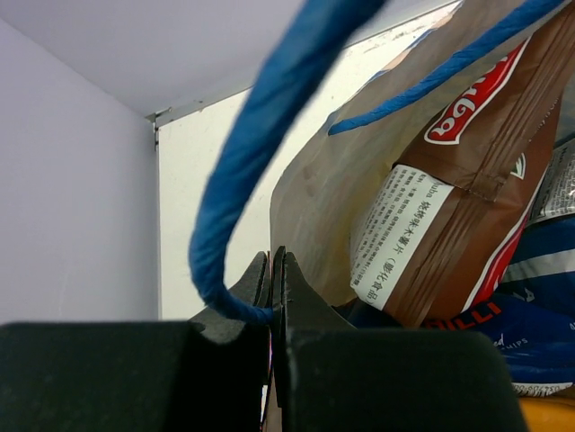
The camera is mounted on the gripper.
Question: how much farther is the spot at pixel (79, 176) compared to the brown packet at (449, 180)
A rough figure will do.
Answer: 32cm

Question: how much farther is the spot at pixel (185, 157) compared to the spot at pixel (390, 192)
A rough figure will do.
Answer: 40cm

Question: how much farther is the spot at pixel (126, 211) compared to the spot at pixel (487, 112)
A rough figure will do.
Answer: 38cm

Question: how much farther is the spot at pixel (204, 64) compared to the spot at pixel (49, 259)
A rough figure will do.
Answer: 12cm

Question: The spot at pixel (487, 112) is how far from the brown packet at (449, 180)? A rough figure will do.
Answer: 3cm

Question: Please give distance of the spot at pixel (204, 64) from the spot at pixel (49, 259). A rough figure will do.
Answer: 35cm

